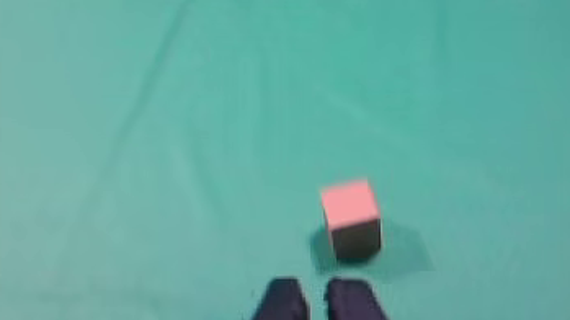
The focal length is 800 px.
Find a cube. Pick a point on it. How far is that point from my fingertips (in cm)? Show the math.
Where the fingertips would meet: pixel (311, 278), depth ≈ 12.1 cm
Cube: pixel (350, 204), depth ≈ 45.8 cm
Forward = object depth − fingertip depth = 45.8 − 12.1 = 33.7 cm
Right of the fingertips ≈ 1.9 cm
Down from the fingertips ≈ 2.8 cm
Total distance = √(forward² + right² + down²) = √(33.7² + 1.9² + 2.8²) = 33.9 cm
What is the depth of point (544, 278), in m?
0.44
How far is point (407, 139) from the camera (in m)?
0.53
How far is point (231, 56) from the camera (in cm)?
61.1
